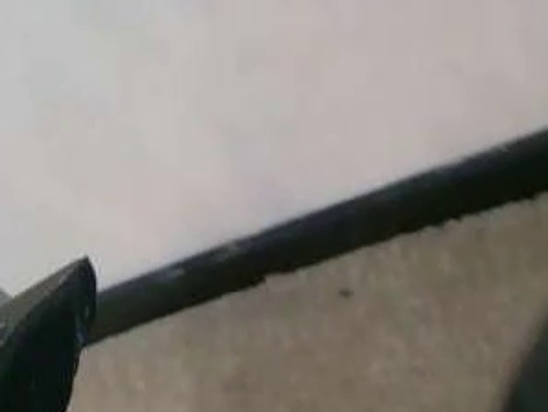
Operator: In this image, is the point at (226, 316) over 0.25 meters away from the camera?
Options: Yes | No
Robot: Yes
Operator: In this image, is the point at (502, 21) over 0.2 meters away from the camera?
Options: No | Yes
Robot: Yes
Operator: In this image, is the point at (497, 85) over 0.25 meters away from the camera?
Options: No | Yes
Robot: Yes
Operator: In this image, is the point at (476, 364) over 0.2 meters away from the camera?
Options: Yes | No
Robot: Yes
Operator: In this image, is the point at (428, 218) over 0.21 meters away from the camera?
Options: No | Yes
Robot: Yes
Operator: In this image, is the point at (23, 268) over 0.9 meters away from the camera?
Options: No | Yes
Robot: No
Operator: Depth to the point at (19, 152), please.
Options: 0.253 meters | 0.908 meters | 0.133 meters | 0.479 meters
Robot: 0.479 meters
Operator: Give me the direct distance from the point at (502, 21) to the point at (23, 268).
Options: 0.959 meters | 4.086 meters | 1.979 meters | 0.465 meters
Robot: 0.465 meters
